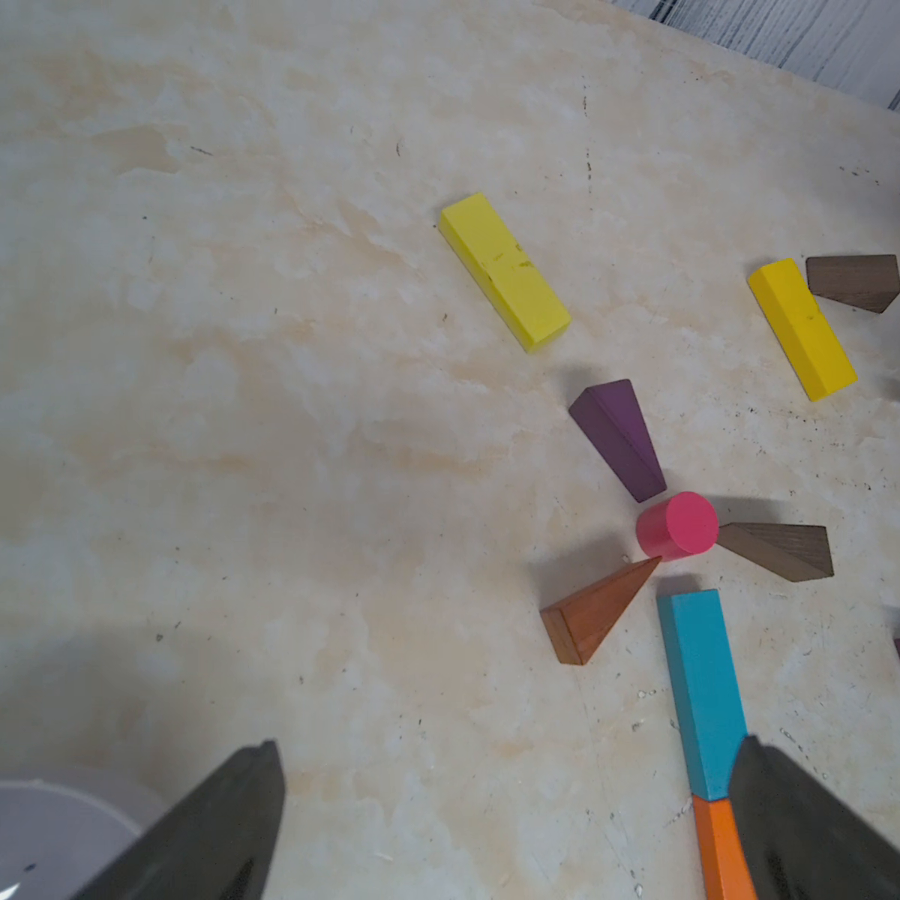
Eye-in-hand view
The yellow bar at (483, 241) or the pink cylinder bigger?
Answer: The yellow bar.
Width of the yellow bar at (483, 241) please. Use mm.
Answer: 32 mm.
